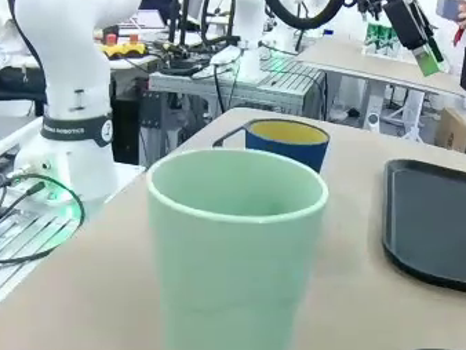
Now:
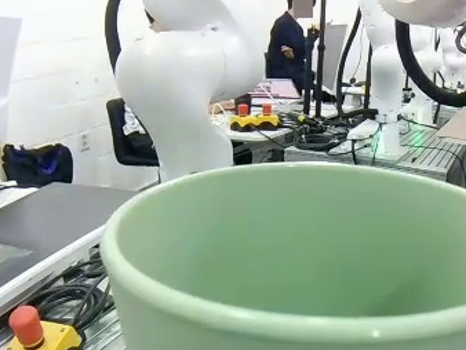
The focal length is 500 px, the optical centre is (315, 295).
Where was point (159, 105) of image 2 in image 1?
[52, 33]
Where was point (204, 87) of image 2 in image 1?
[92, 16]
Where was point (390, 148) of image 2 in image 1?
[251, 72]
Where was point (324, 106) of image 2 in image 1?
[189, 35]
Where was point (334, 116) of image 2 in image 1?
[197, 44]
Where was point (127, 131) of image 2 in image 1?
out of view
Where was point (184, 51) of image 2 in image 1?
out of view
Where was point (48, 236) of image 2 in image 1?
out of view
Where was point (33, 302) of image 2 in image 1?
out of view
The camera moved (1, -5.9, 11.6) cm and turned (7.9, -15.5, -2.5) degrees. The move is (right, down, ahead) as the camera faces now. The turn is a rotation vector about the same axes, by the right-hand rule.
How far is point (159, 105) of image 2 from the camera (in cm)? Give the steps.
In image 1: (52, 33)
Lens distortion: too large to triangulate
Estimated depth ≈ 58.2 cm
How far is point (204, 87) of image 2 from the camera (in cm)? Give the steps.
In image 1: (92, 16)
Lens distortion: too large to triangulate
Estimated depth ≈ 60.6 cm
